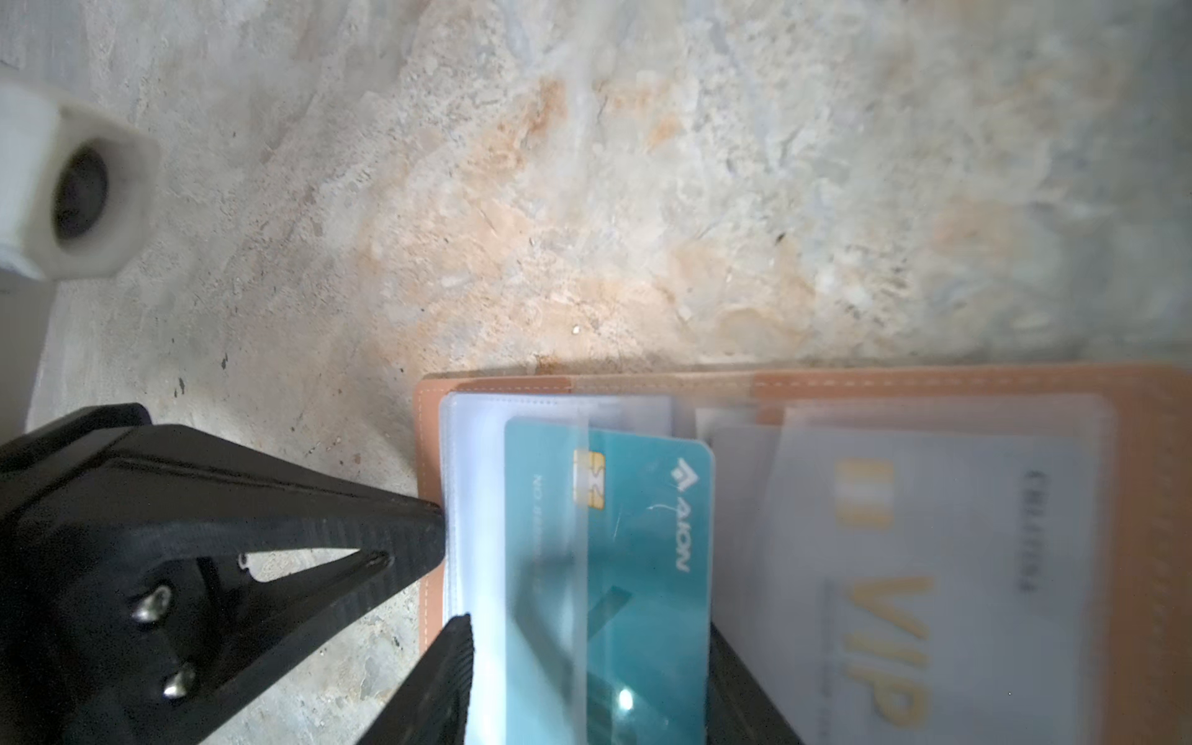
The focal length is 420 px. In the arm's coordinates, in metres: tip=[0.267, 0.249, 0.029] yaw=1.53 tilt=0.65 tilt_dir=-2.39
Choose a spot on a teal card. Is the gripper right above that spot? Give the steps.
Teal card: pixel (619, 581)
Where the gripper would land: (580, 634)
Offset right in the image ≈ 0.012 m
Offset up in the image ≈ 0.016 m
Image right, in the arm's axes = (cos(yaw), sin(yaw)) = (cos(1.53), sin(1.53)) = (0.041, 0.999)
Image up, in the arm's axes = (-sin(yaw), cos(yaw)) = (-0.999, 0.041)
Move = offset right * image right + offset up * image up = 0.012 * (0.041, 0.999) + 0.016 * (-0.999, 0.041) = (-0.015, 0.013) m
New position = tip + move = (0.267, 0.249) + (-0.015, 0.013) = (0.252, 0.262) m
Length of the move = sqrt((-0.015)^2 + 0.013^2) = 0.01985 m
Lined up (within 0.02 m)? 0.01985 < 0.02, so yes
